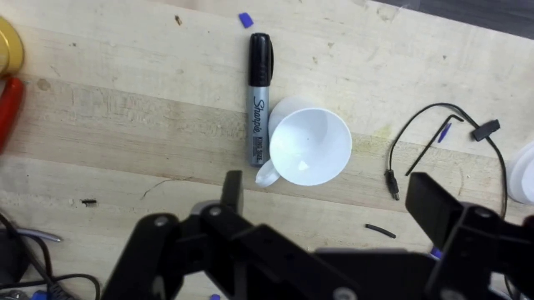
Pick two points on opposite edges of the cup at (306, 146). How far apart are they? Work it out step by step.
Actual span ≈ 7.4 cm
Edge pixels: (269, 139), (349, 156)
Span in pixels = √((349 − 269)² + (156 − 139)²) = 82 px
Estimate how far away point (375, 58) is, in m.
0.324
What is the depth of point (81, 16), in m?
0.291
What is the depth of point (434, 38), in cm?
32.1
